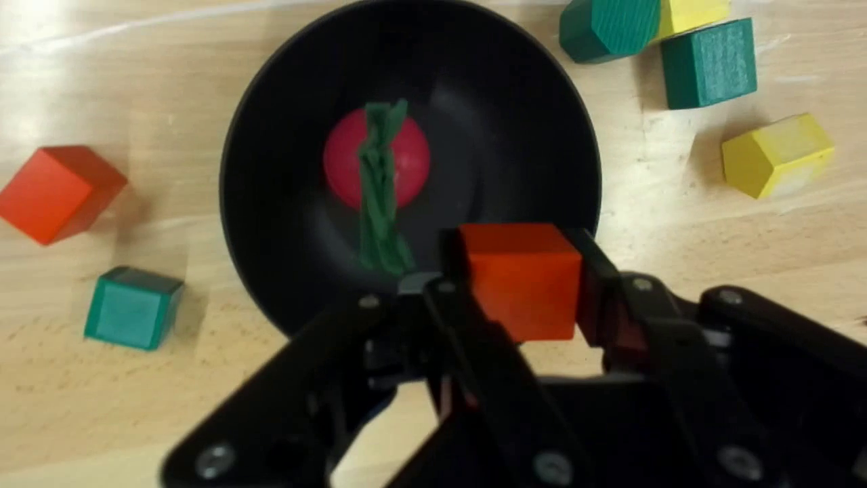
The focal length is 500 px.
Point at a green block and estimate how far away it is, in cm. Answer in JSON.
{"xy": [131, 312], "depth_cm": 24.7}
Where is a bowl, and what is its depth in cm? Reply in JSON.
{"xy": [271, 257], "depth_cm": 23.3}
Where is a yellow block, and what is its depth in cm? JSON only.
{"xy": [775, 156], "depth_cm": 27.9}
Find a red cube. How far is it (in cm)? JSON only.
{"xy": [60, 193], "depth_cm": 21.9}
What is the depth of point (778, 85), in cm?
31.0
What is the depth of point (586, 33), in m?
0.252
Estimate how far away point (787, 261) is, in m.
0.341
